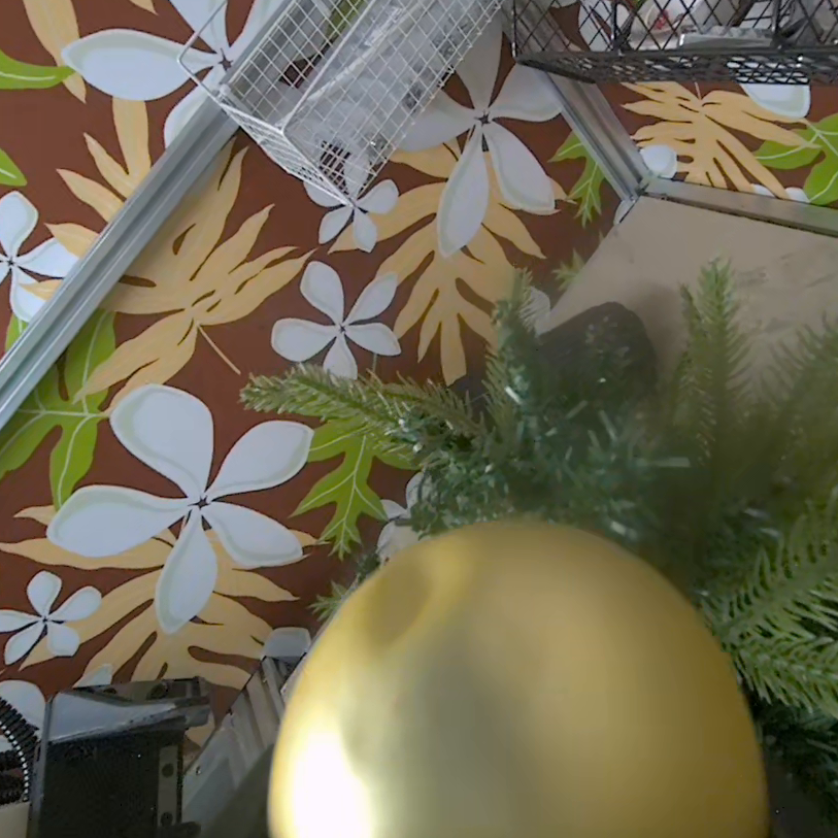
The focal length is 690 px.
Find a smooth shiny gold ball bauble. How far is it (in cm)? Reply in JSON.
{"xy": [516, 803], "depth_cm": 6.9}
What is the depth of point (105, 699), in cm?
31.0
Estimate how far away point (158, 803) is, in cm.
29.9
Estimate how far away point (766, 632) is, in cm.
18.5
